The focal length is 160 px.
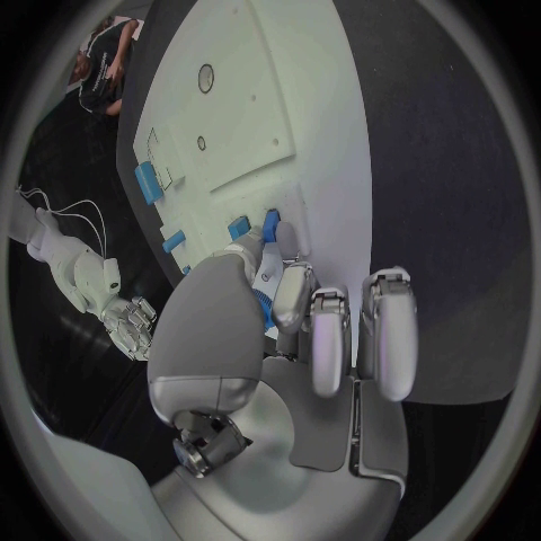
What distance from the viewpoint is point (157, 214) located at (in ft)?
1.05

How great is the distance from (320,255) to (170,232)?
0.918 feet

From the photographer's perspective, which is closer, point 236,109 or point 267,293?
point 236,109

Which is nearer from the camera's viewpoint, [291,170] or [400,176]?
[400,176]

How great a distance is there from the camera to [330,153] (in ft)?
0.29

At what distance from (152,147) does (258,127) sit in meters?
0.19

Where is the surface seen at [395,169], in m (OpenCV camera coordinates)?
(0.076, -0.051, 0.071)

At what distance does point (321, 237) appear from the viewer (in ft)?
0.41

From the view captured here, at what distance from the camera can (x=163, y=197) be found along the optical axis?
0.770ft

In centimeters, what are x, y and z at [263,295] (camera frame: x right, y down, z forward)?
(-1.4, 2.6, 21.0)

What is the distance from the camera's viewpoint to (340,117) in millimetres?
72

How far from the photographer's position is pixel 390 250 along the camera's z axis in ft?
0.32

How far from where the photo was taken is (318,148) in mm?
90

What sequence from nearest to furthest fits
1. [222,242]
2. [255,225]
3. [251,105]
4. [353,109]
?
[353,109]
[251,105]
[255,225]
[222,242]

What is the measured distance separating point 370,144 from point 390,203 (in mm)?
34

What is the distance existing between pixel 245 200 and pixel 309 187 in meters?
0.06

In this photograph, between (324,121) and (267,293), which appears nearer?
(324,121)

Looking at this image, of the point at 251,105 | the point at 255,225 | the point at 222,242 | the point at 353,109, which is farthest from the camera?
the point at 222,242

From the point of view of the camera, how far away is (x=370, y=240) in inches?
4.09

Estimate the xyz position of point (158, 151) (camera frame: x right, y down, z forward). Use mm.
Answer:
(-161, -135, 155)

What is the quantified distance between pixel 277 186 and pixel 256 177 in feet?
0.08

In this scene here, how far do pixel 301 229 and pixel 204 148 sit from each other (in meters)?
0.12

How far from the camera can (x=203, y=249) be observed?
0.23 m
